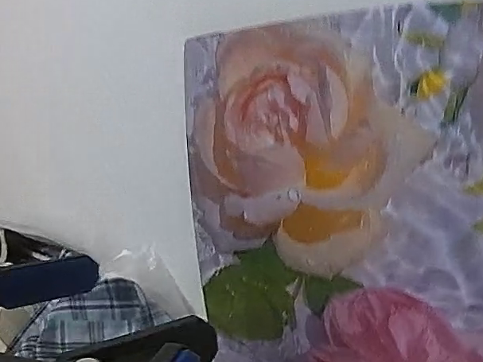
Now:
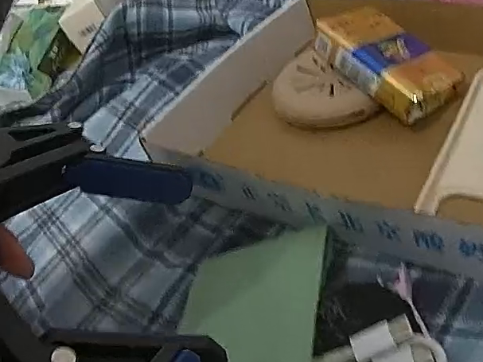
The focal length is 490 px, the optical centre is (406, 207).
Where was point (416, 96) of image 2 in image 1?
out of view
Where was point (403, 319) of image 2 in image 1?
out of view
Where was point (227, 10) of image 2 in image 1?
out of view
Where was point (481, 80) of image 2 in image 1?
out of view
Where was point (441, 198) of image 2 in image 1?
out of view
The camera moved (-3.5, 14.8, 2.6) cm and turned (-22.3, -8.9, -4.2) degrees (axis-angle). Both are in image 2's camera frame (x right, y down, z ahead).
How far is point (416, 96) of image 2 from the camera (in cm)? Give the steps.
Same point in image 1: out of view, so can't triangulate
Estimated depth ≈ 25.8 cm
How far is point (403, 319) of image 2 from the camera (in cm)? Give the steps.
Same point in image 1: out of view, so can't triangulate
Estimated depth ≈ 15.9 cm
